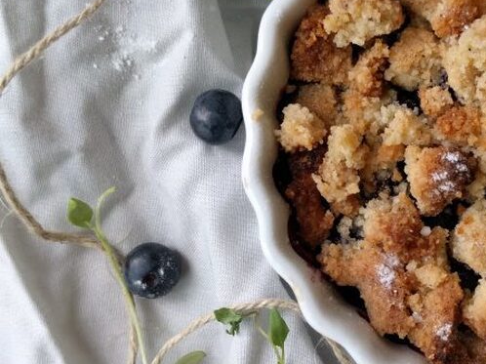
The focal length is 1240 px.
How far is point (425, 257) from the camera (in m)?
0.265
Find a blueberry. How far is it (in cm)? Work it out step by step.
Position in the image: (151, 269)
Endpoints: (126, 282), (180, 256)
Size in the image = √((180 - 126)² + (282 - 256)²) = 60 px
True size ≈ 1.5 cm
Distance from the camera = focal length × true size / size in the image = 1240 × 1.5 / 60 = 31.0 cm
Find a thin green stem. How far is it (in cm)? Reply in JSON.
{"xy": [127, 300], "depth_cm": 30.1}
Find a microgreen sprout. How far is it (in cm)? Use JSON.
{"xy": [184, 362], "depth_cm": 30.2}
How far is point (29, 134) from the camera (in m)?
0.301
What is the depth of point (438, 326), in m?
0.266
